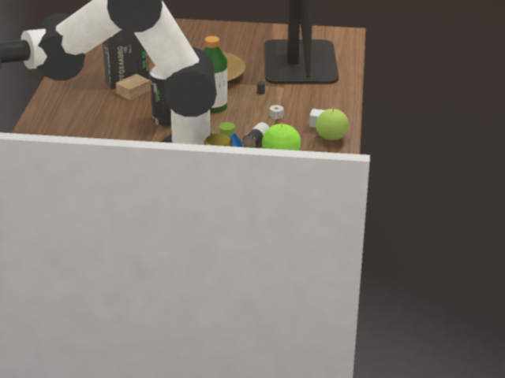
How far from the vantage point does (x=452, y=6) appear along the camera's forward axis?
15.025ft

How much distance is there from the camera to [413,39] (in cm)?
430.3

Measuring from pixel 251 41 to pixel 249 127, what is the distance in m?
0.427

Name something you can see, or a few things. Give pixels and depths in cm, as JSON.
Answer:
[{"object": "monitor", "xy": [290, 53], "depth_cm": 251.6}, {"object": "battery", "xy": [255, 135], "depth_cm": 221.0}]

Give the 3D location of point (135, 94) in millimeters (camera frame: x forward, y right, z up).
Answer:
(2402, -261, 212)

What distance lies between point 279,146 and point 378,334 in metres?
0.856

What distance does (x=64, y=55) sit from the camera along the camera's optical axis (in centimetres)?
210.9

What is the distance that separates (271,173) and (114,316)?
1.426 feet

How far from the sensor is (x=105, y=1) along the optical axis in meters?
1.988

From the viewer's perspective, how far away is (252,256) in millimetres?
1857

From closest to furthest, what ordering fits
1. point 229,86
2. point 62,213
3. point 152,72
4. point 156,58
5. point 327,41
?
point 62,213 → point 156,58 → point 152,72 → point 229,86 → point 327,41

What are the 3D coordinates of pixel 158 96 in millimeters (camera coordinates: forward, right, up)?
(2255, -197, 194)

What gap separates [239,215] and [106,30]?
477 mm

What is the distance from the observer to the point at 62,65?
212.0 centimetres

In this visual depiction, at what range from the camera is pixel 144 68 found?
8.040 ft

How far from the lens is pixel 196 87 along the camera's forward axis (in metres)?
2.040

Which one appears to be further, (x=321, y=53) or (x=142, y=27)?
(x=321, y=53)
